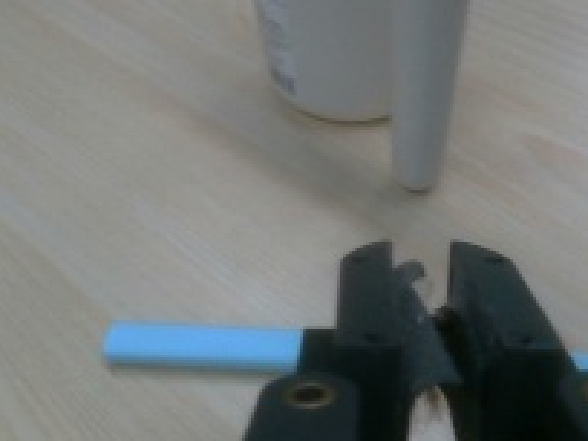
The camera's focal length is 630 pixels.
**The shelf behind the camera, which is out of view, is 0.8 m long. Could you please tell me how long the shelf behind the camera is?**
The shelf behind the camera is 0.8 m long.

**Can you measure the spot at (x=240, y=407) to the spot at (x=136, y=93)? (in centimetres) Answer in JSON.**
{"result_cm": 14.6}

**From where the camera is, is the point located at (x=197, y=344) the more distant one compared to the spot at (x=549, y=174)? Answer in JSON.**
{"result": false}

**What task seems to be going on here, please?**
The gripper may be about to pick up the blue object, though the photo alone doesn't make this certain.

**What's the range from the camera to the spot at (x=136, y=93)? (in centimetres) Answer in JSON.**
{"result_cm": 26.7}

**Straight-line distance, the point located at (x=197, y=344) to the spot at (x=505, y=159)? (in centimetres) Answer in JSON.**
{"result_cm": 12.6}

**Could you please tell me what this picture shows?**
A dark gripper is above a light wood-grain surface with a flat blue object beneath it, and a whitish container and a pale rod-like object stand further back.

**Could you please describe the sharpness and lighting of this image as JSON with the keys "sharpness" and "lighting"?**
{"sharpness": "soft and somewhat blurry", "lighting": "fairly even, with soft shadows"}

